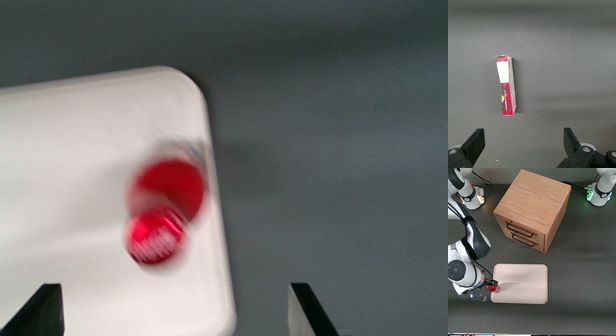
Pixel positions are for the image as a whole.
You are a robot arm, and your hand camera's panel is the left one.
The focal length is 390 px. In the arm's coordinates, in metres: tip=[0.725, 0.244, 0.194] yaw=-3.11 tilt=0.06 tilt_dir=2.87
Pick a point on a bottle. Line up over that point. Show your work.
Bottle: pixel (161, 212)
Where the gripper would land: (173, 223)
Offset right in the image ~ -0.007 m
Offset up in the image ~ 0.006 m
Image right, in the arm's axes = (cos(yaw), sin(yaw)) = (cos(-3.11), sin(-3.11)) = (-1.000, -0.032)
Image up, in the arm's axes = (-sin(yaw), cos(yaw)) = (0.032, -1.000)
Move = offset right * image right + offset up * image up = -0.007 * (-1.000, -0.032) + 0.006 * (0.032, -1.000) = (0.007, -0.006) m
Target = tip + move = (0.725, 0.244) + (0.007, -0.006) = (0.732, 0.238) m
Distance to move = sqrt(0.007**2 + (-0.006)**2) = 0.009 m
Lined up before the move (within 0.02 m)? 0.009 < 0.02, so yes
